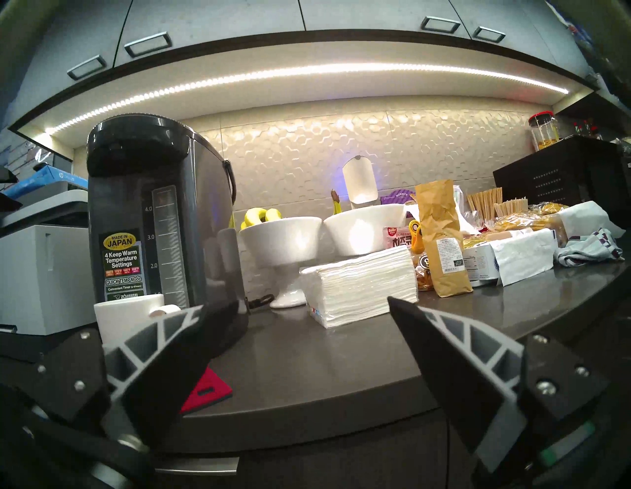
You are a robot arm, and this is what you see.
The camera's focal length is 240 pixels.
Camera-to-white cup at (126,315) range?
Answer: Approx. 223 millimetres.
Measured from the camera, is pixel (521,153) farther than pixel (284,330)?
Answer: Yes.
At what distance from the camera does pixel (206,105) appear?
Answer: Approx. 744 millimetres.
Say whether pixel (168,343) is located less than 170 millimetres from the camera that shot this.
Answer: Yes.
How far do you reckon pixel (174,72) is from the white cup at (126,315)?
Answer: Approx. 622 millimetres.
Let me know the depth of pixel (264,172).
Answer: Approx. 799 millimetres.
